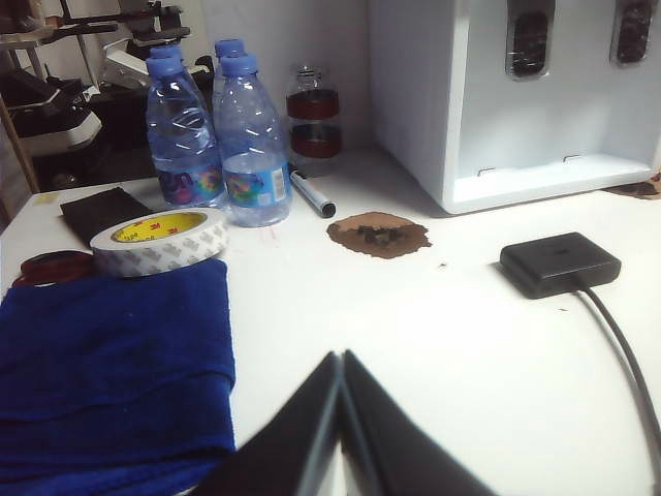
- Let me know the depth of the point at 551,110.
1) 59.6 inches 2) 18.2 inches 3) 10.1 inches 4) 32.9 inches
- 2)
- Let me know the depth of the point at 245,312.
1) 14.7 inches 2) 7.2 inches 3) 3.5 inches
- 1)
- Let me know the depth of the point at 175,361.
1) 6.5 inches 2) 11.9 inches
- 2)
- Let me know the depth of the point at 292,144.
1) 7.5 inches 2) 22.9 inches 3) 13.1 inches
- 2)
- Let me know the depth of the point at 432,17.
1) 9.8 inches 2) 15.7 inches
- 2)
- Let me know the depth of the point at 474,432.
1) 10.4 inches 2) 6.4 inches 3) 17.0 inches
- 1)
